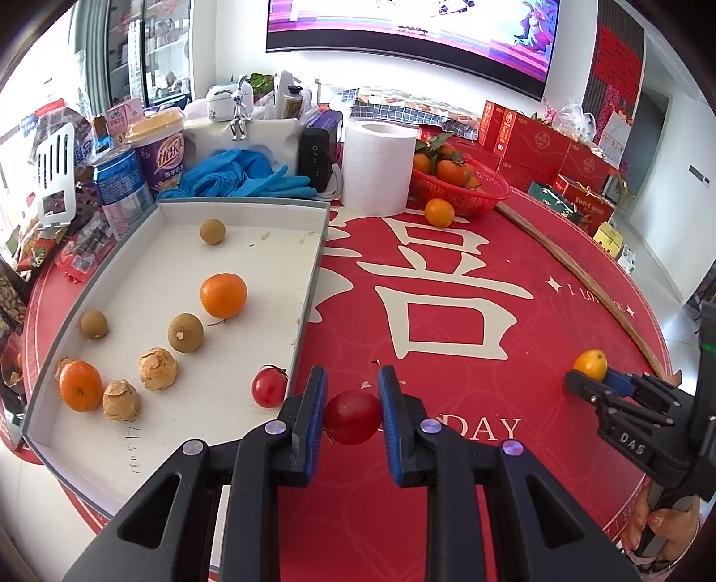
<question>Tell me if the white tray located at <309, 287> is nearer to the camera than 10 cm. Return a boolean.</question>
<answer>false</answer>
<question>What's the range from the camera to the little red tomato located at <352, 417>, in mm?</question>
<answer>The little red tomato located at <352, 417> sits about 99 mm away.</answer>
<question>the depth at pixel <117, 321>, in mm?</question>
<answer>176 mm from the camera.</answer>
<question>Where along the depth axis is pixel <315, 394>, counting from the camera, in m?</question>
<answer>Roughly 0.095 m.</answer>
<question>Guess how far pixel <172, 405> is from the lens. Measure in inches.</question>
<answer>5.7 in from the camera.</answer>
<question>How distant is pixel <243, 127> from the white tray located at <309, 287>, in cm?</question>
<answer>I'd say 23.3 cm.</answer>
